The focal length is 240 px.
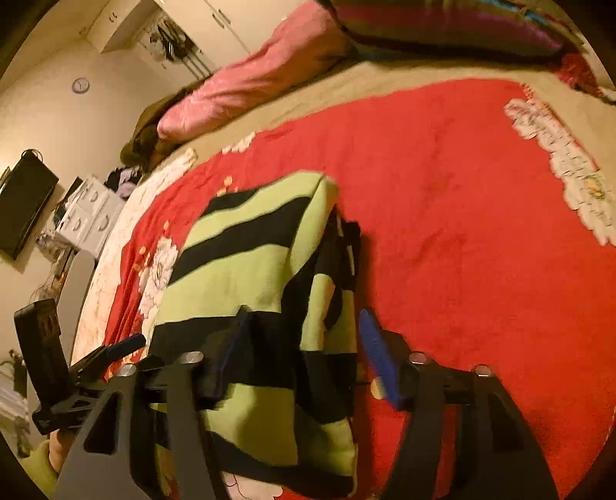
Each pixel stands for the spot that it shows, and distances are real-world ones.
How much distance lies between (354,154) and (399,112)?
0.324 feet

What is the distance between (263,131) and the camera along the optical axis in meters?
0.383

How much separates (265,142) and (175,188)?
0.267 metres

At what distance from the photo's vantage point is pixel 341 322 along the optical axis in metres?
0.147

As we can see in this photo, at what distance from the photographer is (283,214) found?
6.28 inches

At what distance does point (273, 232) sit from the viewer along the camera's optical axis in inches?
6.02

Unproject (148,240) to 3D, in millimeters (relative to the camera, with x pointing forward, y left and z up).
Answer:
(436, 349, 26)

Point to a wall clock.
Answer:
(80, 84)

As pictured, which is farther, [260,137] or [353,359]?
[260,137]

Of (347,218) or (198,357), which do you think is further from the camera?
(347,218)

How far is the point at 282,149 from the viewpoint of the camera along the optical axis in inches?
13.06

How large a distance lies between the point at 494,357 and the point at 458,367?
25 millimetres

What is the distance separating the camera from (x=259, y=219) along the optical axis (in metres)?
0.169

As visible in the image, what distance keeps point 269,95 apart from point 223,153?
273 millimetres

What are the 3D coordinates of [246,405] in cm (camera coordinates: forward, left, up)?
(9.6, 3.0, -7.6)

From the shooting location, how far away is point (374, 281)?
173 millimetres

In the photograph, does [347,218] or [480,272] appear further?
[347,218]

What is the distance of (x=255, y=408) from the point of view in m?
0.097
